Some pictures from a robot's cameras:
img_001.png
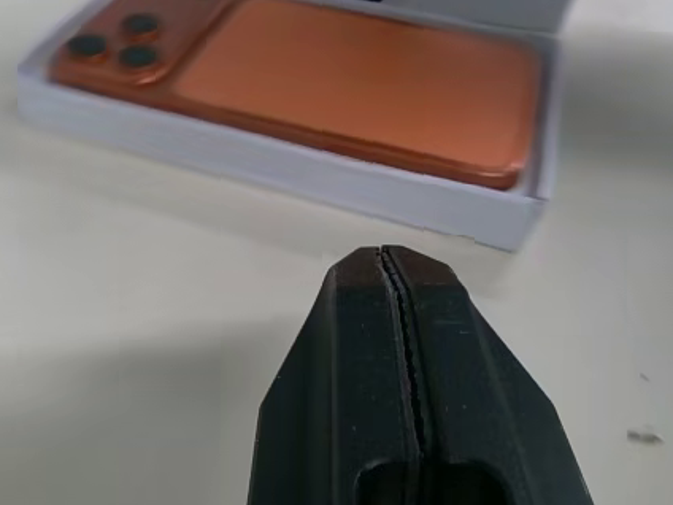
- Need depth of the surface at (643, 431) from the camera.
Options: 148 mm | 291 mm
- 148 mm
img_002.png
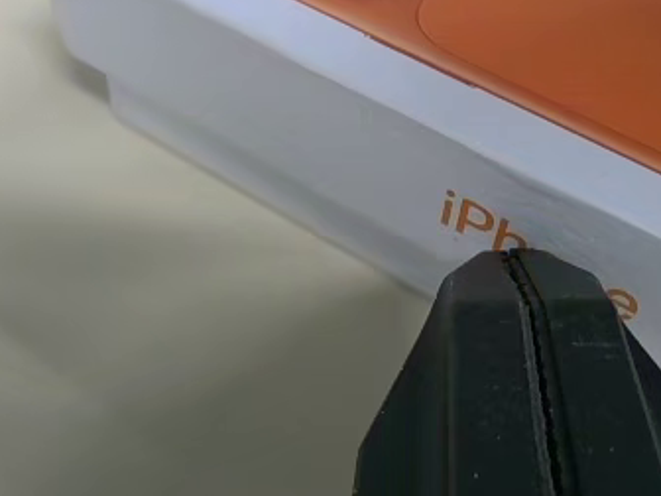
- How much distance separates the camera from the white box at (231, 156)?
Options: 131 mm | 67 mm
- 131 mm
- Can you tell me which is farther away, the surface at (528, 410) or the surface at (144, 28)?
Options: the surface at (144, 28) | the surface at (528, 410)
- the surface at (144, 28)
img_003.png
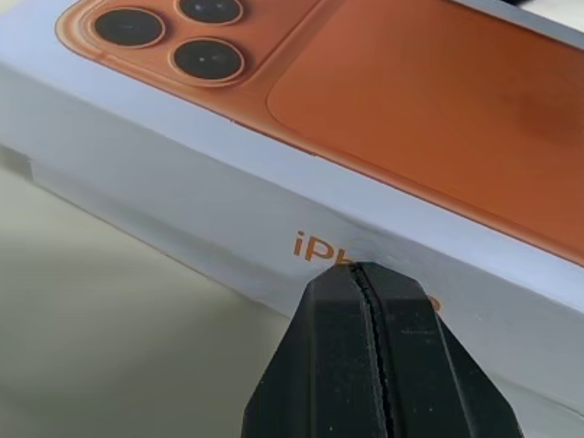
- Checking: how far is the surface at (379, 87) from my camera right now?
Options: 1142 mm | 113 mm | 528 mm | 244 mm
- 113 mm
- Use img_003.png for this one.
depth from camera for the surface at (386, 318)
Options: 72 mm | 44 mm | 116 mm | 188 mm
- 72 mm
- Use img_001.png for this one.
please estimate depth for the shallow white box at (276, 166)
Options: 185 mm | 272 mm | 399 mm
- 185 mm
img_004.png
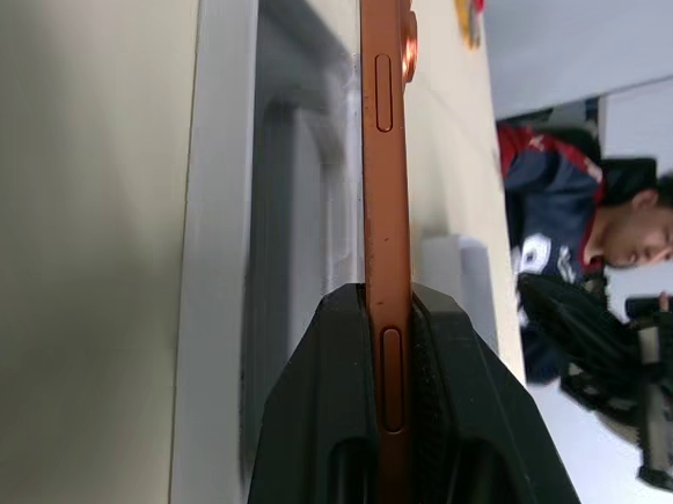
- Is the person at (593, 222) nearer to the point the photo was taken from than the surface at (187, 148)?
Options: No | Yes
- No
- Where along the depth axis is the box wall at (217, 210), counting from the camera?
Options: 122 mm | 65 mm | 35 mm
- 122 mm
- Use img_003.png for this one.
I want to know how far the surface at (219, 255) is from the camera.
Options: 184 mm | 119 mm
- 119 mm
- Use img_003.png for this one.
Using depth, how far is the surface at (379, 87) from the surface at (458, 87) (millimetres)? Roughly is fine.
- 18 mm.
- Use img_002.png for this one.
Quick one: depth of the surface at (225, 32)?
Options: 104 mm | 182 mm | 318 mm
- 104 mm
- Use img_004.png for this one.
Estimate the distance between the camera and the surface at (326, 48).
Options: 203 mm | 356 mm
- 203 mm
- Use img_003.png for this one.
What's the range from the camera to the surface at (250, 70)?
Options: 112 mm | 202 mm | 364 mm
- 112 mm
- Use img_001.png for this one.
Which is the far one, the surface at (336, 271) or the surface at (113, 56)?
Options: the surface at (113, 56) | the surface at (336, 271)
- the surface at (113, 56)
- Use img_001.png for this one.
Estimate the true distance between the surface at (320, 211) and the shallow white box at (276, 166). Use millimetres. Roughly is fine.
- 19 mm.
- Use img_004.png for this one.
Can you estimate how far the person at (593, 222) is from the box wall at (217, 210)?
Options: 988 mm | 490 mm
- 988 mm
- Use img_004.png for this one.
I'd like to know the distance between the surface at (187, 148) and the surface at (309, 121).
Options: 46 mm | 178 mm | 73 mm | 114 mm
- 73 mm
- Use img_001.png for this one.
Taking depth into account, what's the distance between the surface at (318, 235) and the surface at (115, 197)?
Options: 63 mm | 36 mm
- 63 mm
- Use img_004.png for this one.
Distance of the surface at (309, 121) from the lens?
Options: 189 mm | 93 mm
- 189 mm
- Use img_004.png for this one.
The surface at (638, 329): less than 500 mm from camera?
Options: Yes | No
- Yes
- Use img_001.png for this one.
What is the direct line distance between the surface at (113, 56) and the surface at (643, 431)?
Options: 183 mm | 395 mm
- 183 mm
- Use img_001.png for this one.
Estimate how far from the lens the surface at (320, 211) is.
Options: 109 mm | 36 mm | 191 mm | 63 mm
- 191 mm
